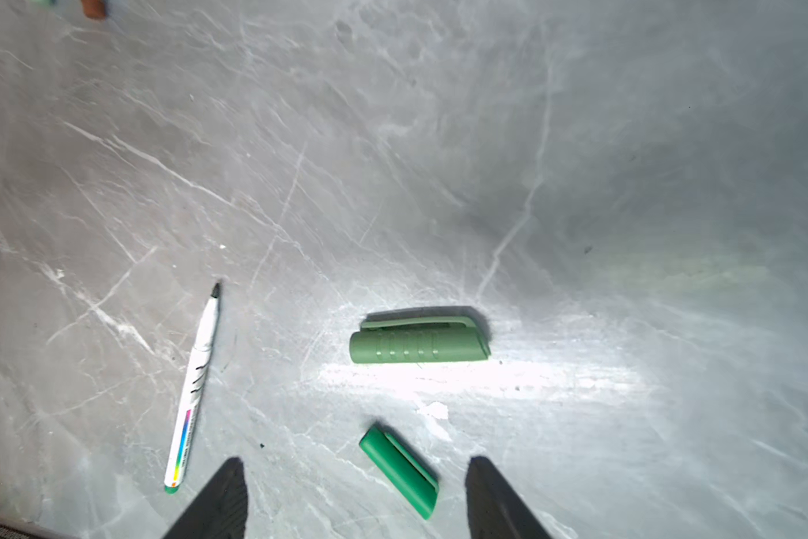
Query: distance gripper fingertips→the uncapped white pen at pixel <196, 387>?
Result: 15.1 centimetres
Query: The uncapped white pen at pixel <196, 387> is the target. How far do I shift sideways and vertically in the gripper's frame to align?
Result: left by 9.0 centimetres, down by 6.8 centimetres
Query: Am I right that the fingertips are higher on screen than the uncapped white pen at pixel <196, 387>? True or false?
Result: false
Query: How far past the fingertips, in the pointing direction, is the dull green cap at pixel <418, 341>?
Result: 6.7 centimetres
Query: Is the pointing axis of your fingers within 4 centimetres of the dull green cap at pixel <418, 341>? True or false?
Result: true
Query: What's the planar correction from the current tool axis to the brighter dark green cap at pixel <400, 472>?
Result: right by 1.9 centimetres, down by 7.2 centimetres
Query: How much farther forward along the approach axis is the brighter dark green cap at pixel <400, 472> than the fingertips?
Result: 5.5 centimetres
